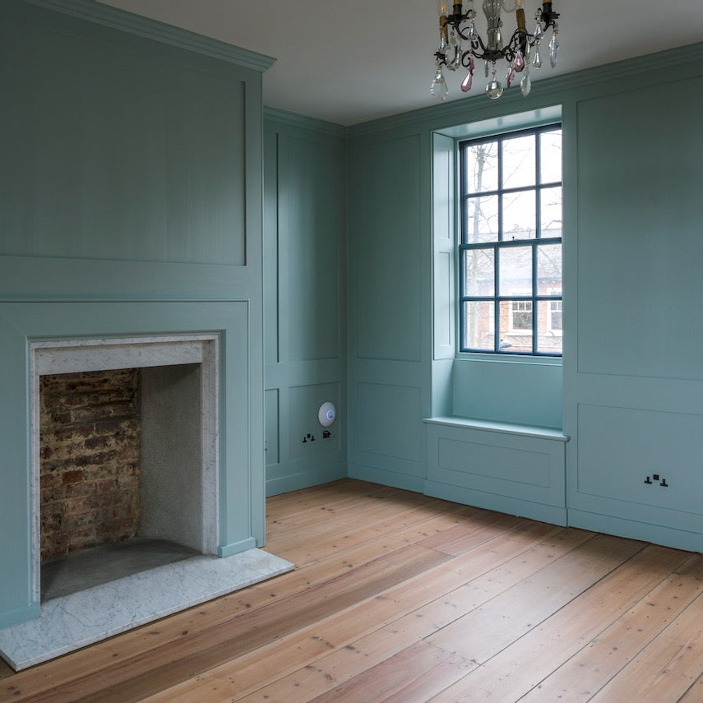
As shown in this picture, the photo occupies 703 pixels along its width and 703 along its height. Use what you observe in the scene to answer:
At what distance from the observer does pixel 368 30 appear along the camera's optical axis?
3658mm

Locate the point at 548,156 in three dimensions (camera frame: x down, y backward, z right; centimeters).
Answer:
(-135, -484, 136)

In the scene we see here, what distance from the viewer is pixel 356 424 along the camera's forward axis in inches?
225

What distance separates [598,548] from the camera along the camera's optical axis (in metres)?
4.07

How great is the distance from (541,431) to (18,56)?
368 cm

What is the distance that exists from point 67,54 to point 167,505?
245 centimetres

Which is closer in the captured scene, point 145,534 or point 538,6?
point 538,6

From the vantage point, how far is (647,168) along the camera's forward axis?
13.5 feet

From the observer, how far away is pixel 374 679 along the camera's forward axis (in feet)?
8.77

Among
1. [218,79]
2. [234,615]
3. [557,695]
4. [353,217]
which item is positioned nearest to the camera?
[557,695]

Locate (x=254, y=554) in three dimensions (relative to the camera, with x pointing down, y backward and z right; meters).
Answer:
(1.15, -3.96, -0.55)

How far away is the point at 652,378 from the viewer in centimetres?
411

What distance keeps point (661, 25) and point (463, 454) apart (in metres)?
2.91

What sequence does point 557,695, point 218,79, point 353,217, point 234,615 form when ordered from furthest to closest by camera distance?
1. point 353,217
2. point 218,79
3. point 234,615
4. point 557,695

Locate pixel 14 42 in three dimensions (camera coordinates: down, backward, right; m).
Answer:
(-1.35, -3.06, -1.48)

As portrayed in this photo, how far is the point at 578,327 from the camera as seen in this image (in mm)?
4418

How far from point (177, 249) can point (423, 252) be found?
83.1 inches

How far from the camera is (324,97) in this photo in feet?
15.8

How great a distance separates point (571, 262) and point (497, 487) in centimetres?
160

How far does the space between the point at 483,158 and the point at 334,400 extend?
2.20 m

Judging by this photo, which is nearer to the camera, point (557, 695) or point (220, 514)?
point (557, 695)

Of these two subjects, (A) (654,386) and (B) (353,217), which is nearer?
(A) (654,386)

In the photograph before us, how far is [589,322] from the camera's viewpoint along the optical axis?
4367 mm
